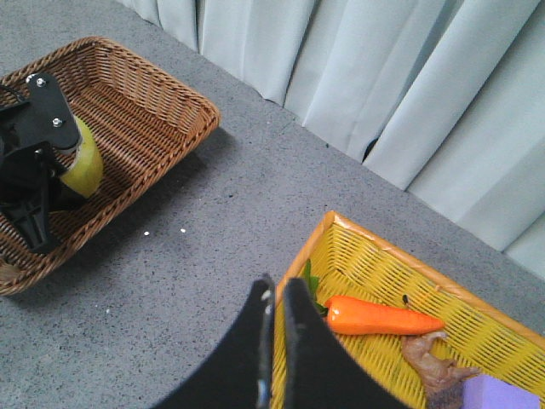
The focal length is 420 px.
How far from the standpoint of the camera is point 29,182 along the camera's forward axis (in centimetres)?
34.2

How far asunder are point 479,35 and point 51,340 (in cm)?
53.4

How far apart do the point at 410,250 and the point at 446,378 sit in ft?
0.581

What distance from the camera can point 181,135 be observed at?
595mm

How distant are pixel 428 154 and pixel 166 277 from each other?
38.3 centimetres

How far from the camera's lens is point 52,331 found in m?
0.427

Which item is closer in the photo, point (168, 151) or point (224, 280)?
point (224, 280)

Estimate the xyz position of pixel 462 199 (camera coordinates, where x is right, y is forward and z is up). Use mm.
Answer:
(264, 593, -6)

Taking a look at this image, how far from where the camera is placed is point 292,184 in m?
0.604

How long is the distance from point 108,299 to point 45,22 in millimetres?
506

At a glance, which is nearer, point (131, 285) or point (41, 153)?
point (41, 153)

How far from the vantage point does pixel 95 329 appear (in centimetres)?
43.7

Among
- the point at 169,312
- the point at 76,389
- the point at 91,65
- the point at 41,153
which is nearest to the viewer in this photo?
the point at 41,153

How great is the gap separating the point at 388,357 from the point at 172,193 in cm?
33.1

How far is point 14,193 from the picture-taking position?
1.121 ft

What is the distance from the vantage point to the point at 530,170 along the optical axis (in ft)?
1.639

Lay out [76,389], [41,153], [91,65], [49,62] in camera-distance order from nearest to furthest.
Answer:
[41,153]
[76,389]
[49,62]
[91,65]

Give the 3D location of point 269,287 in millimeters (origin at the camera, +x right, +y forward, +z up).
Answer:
(-2, 104, -23)

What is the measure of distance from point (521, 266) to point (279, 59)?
0.461 meters

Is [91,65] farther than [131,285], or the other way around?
[91,65]

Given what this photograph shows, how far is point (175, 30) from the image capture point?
719 mm

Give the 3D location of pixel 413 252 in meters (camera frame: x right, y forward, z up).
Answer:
(0.189, 0.575, -0.078)

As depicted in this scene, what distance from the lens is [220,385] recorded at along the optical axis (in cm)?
6.7
